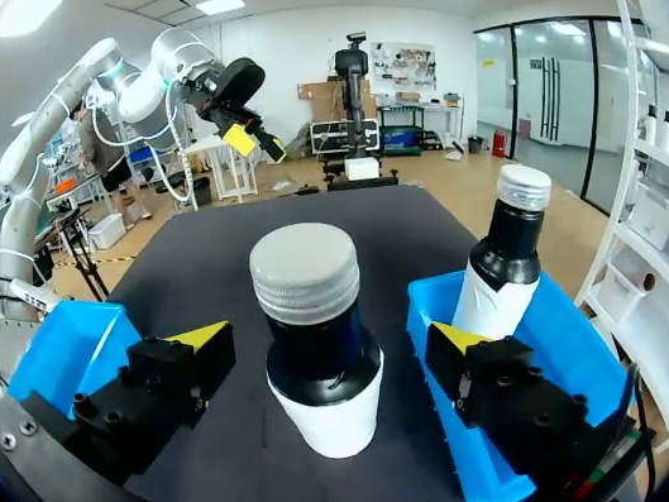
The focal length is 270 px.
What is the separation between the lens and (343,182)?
2.44 m

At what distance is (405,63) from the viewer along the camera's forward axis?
3477 mm

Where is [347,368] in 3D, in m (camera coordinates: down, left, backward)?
(0.054, -0.005, -0.114)

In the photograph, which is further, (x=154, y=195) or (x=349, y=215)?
(x=154, y=195)

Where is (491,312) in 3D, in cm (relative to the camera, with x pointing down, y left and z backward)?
(5.0, -12.1, -17.9)

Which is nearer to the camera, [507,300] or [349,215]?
[507,300]

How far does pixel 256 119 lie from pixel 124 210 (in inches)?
116.49

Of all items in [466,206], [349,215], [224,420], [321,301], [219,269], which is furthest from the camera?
[466,206]

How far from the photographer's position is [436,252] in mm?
419

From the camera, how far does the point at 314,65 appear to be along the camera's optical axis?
339.0 cm

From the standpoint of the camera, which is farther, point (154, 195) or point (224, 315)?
point (154, 195)

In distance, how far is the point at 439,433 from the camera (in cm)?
18.7

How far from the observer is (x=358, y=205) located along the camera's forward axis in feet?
1.93

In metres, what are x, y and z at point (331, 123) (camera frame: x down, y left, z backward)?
(-1.692, 0.041, -3.271)

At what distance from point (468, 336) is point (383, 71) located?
4.57 metres

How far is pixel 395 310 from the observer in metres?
0.33

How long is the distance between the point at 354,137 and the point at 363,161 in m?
0.25

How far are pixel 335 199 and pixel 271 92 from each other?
384.8cm

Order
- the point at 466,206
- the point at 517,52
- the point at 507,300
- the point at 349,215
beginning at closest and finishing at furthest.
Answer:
the point at 507,300
the point at 349,215
the point at 466,206
the point at 517,52

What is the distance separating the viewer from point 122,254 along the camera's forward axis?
1.90 meters

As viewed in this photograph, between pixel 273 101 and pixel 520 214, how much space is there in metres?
4.29

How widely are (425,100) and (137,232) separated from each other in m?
4.62

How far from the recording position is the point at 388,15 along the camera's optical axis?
2.98m
